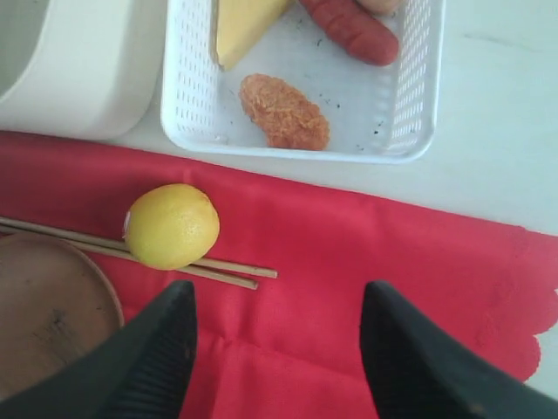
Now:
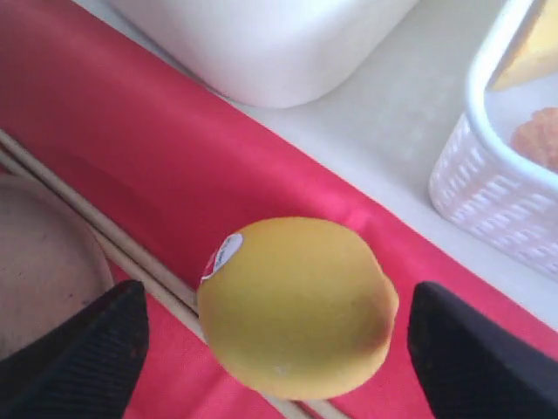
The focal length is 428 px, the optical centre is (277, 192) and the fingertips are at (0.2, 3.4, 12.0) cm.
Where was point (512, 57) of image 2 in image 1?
[216, 55]
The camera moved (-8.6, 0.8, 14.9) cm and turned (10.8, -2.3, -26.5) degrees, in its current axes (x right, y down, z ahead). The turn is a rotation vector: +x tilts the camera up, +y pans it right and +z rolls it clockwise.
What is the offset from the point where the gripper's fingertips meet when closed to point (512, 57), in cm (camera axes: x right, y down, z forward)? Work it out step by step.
In image 1: (216, 55)
Lens distortion: small
Corrected for the turn = (216, 55) rotated by (-10.8, 2.3, 26.5) degrees = (282, 129)
Disparity in x = 282 - 512 = -230 px
Pixels from centre = 282 - 277 = 5 px
Depth = (focal length * move right - pixels from centre * move ahead) / disparity = (428 * (-8.6) - 5 * 14.9) / (-230) = (-3680.8 - 74.5) / (-230) = -3755.3 / (-230) = 16.3 cm
Right of the camera ~ 8.8 cm
Down from the camera ~ -5.1 cm
Offset = (right, down, depth) - fingertips = (8.8, -5.1, 16.3) - (0.2, 3.4, 12.0) = (8.6, -8.5, 4.3) cm
Between the fingers? no
